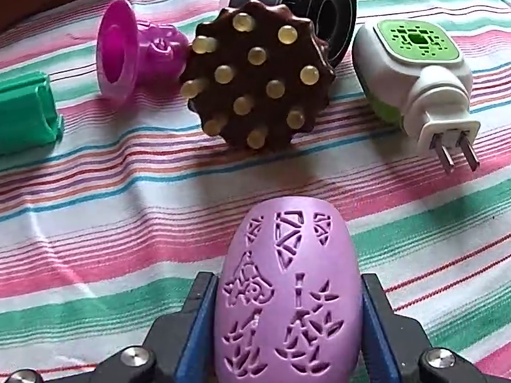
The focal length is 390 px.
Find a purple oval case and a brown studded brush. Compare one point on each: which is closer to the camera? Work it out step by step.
Purple oval case: pixel (288, 322), depth ≈ 9.1 cm
Brown studded brush: pixel (256, 78), depth ≈ 14.7 cm
Depths: 9.1 < 14.7
Answer: purple oval case
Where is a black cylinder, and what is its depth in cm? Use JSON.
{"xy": [326, 5], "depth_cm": 19.1}
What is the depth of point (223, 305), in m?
0.101
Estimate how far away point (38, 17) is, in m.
0.265
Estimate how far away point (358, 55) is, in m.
0.175
